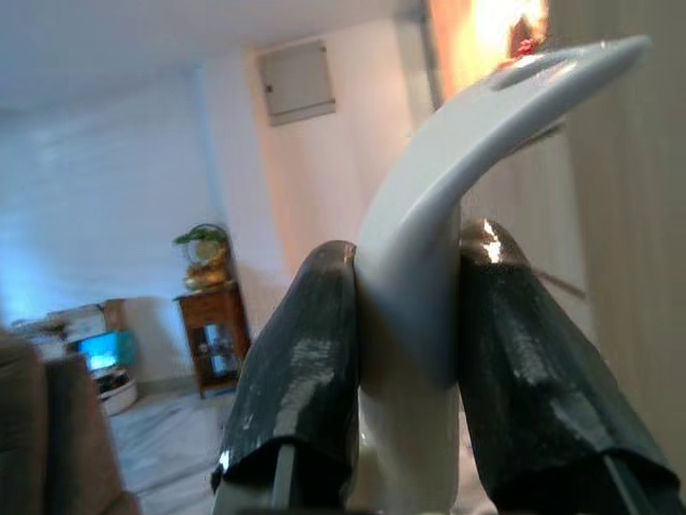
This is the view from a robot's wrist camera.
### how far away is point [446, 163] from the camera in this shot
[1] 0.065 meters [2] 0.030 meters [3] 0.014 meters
[1]

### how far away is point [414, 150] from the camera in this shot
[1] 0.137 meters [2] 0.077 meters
[2]

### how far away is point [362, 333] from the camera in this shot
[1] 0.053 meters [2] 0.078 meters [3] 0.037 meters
[2]

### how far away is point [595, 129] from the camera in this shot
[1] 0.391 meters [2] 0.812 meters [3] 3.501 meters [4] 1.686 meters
[2]

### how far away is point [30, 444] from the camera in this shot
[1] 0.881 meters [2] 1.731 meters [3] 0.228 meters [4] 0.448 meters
[1]

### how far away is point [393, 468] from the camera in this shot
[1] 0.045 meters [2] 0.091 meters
[2]

